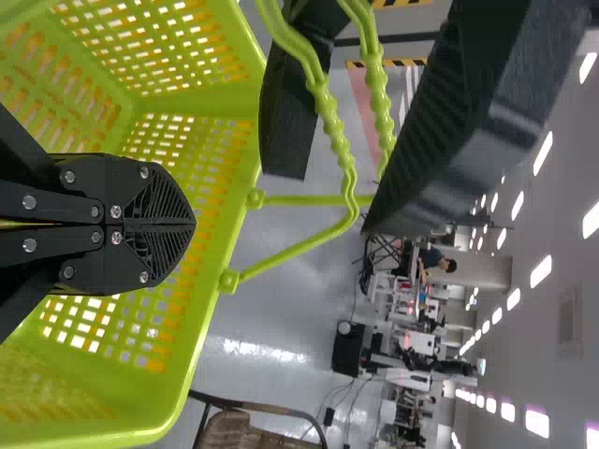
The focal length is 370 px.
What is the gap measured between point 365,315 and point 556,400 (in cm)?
267.8

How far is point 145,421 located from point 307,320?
312.6 cm

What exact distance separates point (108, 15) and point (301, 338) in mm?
3139

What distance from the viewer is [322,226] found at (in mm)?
3485

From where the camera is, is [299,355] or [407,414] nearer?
[299,355]

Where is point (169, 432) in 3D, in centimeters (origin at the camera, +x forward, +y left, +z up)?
(170.2, 62.2, -98.3)

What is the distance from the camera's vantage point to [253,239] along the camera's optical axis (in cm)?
227.5

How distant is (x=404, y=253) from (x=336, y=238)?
1.868 meters

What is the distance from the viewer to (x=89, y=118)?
39.5 cm

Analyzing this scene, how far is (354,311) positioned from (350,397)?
142.7 cm

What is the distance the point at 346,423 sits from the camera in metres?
5.294

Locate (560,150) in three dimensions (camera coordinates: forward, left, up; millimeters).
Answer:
(5877, -4125, 1166)

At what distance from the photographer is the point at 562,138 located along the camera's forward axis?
19.091 feet

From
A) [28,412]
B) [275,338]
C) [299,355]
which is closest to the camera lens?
[28,412]

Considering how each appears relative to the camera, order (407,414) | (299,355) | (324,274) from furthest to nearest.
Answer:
(407,414) > (324,274) > (299,355)

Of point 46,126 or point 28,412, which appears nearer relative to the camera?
point 28,412

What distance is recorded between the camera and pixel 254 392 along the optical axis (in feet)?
8.061

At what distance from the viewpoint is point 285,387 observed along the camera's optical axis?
2977mm

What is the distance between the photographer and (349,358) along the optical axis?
414.3 cm

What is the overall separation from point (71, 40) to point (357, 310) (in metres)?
5.141

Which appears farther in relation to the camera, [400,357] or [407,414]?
[407,414]

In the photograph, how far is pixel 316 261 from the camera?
3.391 meters

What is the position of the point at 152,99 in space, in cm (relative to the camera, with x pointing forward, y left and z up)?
(42.3, 17.5, 14.2)
